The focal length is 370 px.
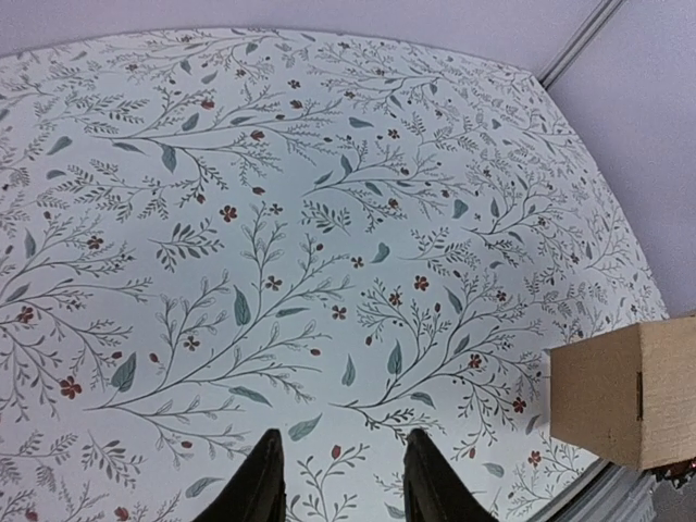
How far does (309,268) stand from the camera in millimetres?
333

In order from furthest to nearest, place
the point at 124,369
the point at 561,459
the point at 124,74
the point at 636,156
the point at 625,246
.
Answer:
the point at 636,156
the point at 625,246
the point at 124,74
the point at 561,459
the point at 124,369

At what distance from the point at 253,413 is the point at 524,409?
27.2cm

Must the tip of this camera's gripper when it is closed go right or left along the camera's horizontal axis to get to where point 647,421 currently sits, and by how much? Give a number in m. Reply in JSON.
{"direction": "right", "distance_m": 0.213}

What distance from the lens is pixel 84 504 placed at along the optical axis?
0.612ft

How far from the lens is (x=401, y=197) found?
40.5 centimetres

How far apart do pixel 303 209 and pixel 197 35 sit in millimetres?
322

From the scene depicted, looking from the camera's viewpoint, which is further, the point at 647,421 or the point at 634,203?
the point at 634,203

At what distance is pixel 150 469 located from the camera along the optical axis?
0.219 m

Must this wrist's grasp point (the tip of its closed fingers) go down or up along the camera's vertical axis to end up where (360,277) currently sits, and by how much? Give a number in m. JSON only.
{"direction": "up", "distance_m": 0.032}

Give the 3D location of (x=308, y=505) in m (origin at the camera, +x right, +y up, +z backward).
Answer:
(-0.028, -0.193, -0.242)

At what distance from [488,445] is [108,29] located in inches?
27.25

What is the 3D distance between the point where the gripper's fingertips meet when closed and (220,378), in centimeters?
20.4

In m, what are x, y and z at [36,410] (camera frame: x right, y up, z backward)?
(-0.241, -0.121, -0.203)

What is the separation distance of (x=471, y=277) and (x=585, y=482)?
0.966 feet

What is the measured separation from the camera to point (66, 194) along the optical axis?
28.4 cm

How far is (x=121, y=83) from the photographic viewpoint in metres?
0.358

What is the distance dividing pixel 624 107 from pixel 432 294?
66.0 cm

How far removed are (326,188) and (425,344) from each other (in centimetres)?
18.4

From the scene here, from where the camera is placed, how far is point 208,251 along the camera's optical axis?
0.309 m

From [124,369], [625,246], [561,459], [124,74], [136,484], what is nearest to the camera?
[136,484]

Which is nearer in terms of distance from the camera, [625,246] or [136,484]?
[136,484]

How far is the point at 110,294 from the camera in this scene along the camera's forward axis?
0.868 feet

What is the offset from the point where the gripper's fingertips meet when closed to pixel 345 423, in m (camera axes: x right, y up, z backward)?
(0.000, -0.084, -0.189)

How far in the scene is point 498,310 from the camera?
1.247 feet

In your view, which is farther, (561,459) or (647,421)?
(561,459)

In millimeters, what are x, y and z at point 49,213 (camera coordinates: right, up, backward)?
(-277, 39, -271)
